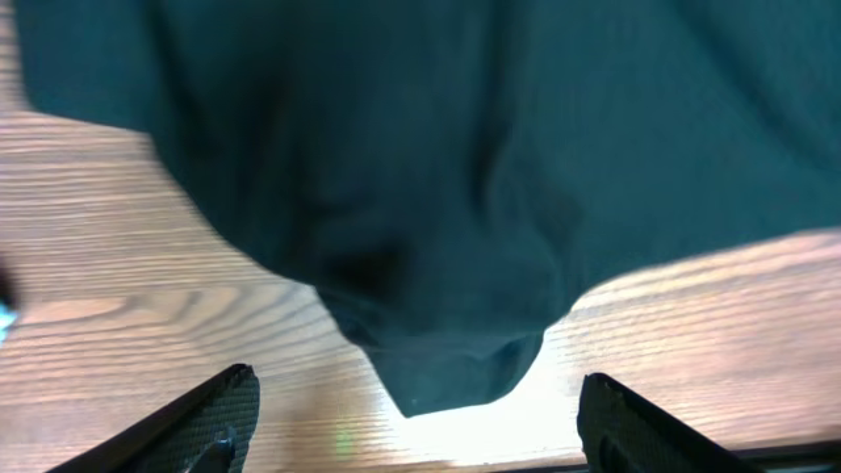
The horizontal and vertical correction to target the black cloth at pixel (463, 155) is two centimetres to the right and one centimetre up.
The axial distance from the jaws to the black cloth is fifteen centimetres.
